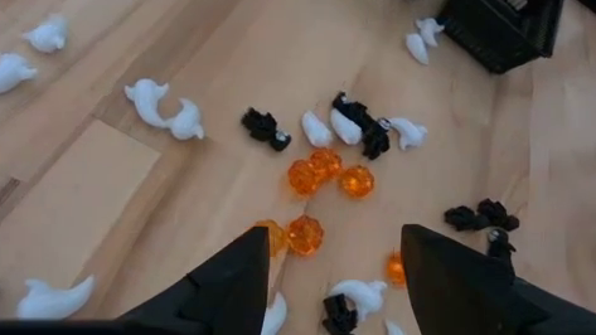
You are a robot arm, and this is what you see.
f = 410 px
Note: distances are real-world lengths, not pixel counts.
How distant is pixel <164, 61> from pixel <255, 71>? 6.2cm.
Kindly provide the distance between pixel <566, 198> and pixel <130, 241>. 37.7cm.
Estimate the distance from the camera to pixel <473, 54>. 40.7cm.
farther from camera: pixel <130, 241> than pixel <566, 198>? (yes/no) No.
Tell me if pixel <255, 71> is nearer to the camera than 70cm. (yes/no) Yes.
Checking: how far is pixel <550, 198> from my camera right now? 36.6cm.
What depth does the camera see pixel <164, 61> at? 26.9cm.
